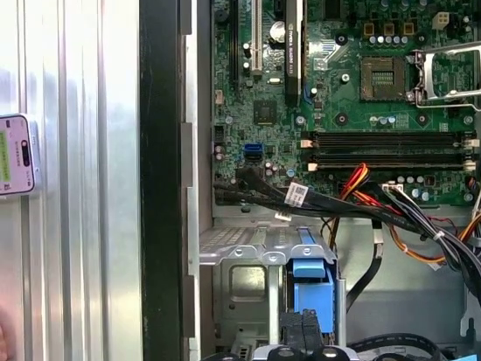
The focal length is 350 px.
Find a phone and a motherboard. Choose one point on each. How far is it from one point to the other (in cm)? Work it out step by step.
Phone: pixel (20, 172), depth ≈ 33.2 cm
Motherboard: pixel (317, 72), depth ≈ 32.2 cm
Gap in the image plane ≈ 30.1 cm
Depth gap = 33.2 − 32.2 = 1.0 cm
Straight-line distance = √(gap in the image plane² + depth gap²) = √(30.1² + 1.0²) = 30.1 cm
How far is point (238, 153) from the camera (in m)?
0.323
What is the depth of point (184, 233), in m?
0.172
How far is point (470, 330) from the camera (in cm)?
28.3
